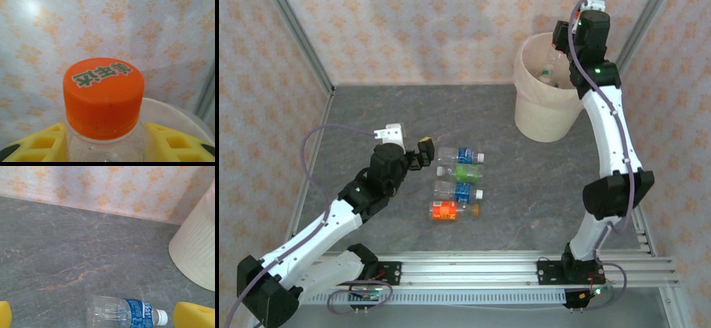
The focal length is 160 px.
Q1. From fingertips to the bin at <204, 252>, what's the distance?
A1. 43 centimetres

